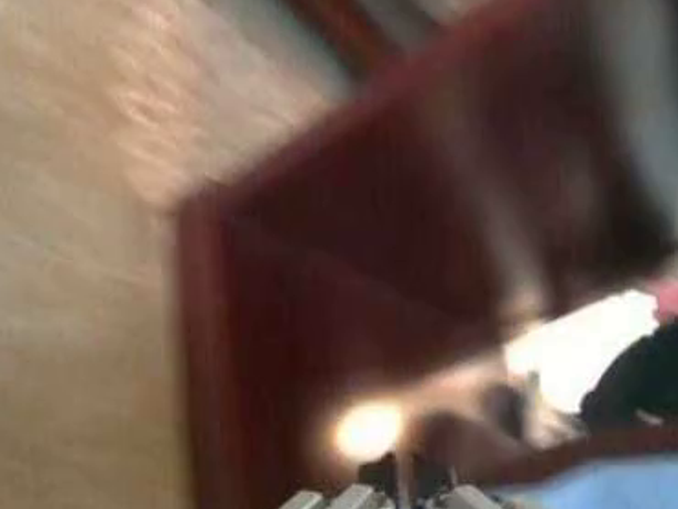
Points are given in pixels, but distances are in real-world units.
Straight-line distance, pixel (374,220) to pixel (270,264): 16 centimeters.
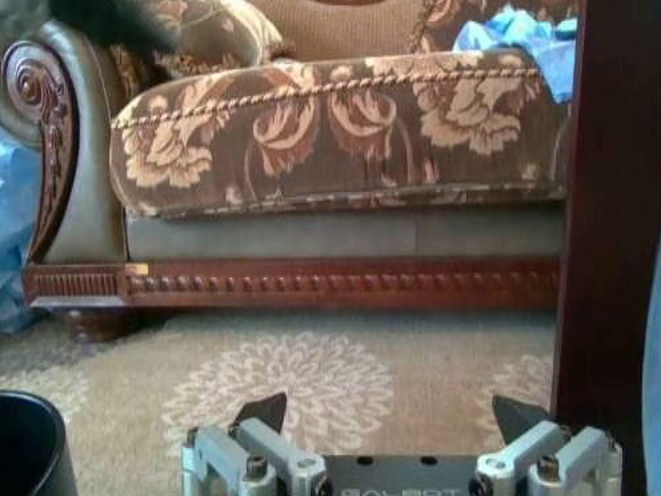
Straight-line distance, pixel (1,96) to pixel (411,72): 89 centimeters.
